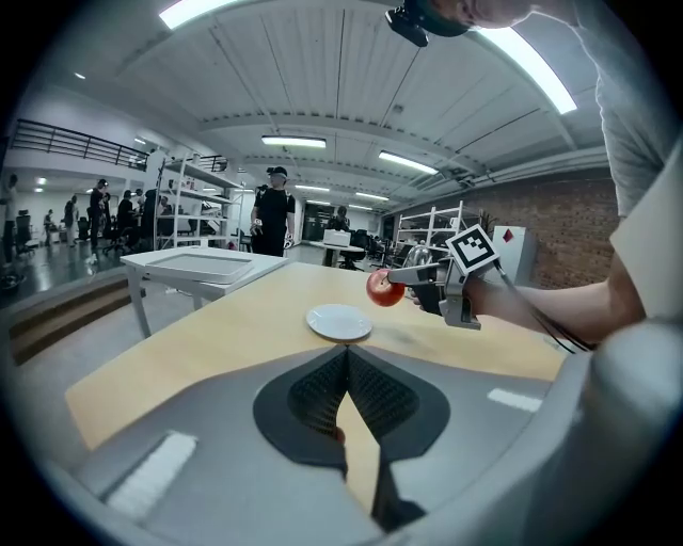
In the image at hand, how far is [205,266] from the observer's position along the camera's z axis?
1.743 feet

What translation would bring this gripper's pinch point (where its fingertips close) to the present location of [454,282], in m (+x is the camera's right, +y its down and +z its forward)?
(0.160, -0.032, 0.109)

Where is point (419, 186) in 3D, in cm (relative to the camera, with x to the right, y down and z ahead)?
(200.4, -217.9, 376.2)

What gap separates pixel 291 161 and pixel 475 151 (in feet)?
13.568

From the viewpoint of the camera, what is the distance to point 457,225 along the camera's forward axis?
2.670m

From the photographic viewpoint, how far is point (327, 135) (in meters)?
2.560

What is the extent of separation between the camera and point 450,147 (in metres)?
2.135

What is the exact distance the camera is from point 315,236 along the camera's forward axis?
5.177 m

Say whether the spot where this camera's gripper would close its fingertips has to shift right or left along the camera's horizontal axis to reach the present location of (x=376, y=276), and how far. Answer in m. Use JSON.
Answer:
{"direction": "right", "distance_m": 0.057}

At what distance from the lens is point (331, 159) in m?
3.588

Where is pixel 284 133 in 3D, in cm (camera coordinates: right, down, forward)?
(-114.1, -258.2, 245.0)

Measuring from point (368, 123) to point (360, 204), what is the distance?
3033 millimetres

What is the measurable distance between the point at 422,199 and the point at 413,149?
7.798 feet

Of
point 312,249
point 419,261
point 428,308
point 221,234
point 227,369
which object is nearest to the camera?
point 227,369

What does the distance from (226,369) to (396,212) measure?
18.271 ft

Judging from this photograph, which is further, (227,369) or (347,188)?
(347,188)

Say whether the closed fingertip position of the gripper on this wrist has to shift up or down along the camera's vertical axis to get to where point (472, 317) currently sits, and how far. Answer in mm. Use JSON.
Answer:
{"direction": "down", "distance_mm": 29}

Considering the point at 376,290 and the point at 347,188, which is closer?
the point at 376,290

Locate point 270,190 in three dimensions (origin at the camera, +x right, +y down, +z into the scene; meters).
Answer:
(-0.808, -0.861, 1.584)

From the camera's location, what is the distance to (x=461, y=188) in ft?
9.975

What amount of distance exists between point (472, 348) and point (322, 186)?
5389mm

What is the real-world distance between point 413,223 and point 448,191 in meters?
1.390

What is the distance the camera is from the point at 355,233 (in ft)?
13.766

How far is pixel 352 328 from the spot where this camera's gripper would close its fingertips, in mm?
234

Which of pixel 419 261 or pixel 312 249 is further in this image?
pixel 312 249

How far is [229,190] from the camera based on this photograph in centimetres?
320.2

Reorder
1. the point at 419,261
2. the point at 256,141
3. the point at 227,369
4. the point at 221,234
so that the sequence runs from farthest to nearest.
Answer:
the point at 221,234 > the point at 256,141 > the point at 419,261 > the point at 227,369
